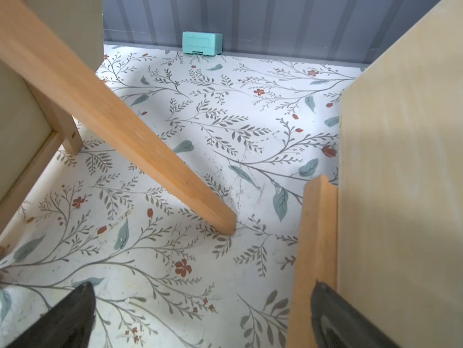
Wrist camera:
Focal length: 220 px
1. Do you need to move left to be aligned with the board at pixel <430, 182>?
No
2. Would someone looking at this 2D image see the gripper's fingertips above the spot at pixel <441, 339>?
Yes
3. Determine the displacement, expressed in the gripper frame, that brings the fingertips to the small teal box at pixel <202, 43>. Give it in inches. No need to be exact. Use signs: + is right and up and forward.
(+0, +4, +14)
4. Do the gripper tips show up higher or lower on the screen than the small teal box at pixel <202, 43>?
Lower
